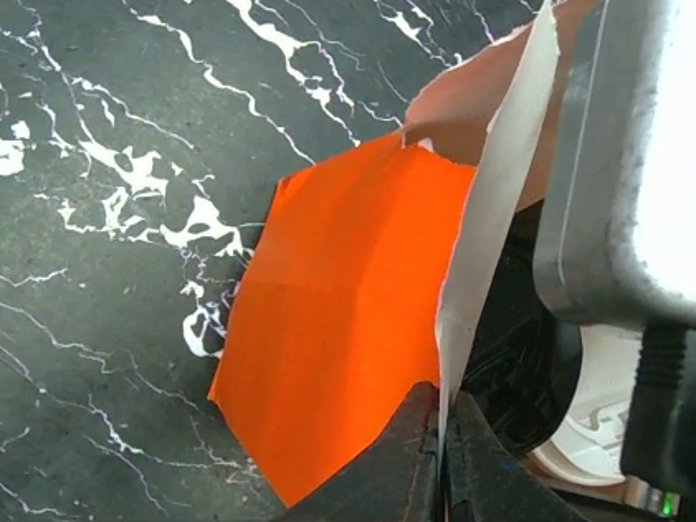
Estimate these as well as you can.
extra depth of point (202, 4) over point (397, 431): 10.0 inches
depth reading for point (562, 311): 3.1 inches
distance between point (220, 268) and point (462, 417): 9.8 inches
which farther point (80, 137) vs point (501, 417): point (80, 137)
point (220, 268) camera depth: 13.9 inches
range point (562, 311) to point (397, 431): 1.6 inches
camera range to point (462, 417): 4.6 inches
point (202, 4) to point (501, 417) straight line: 9.8 inches
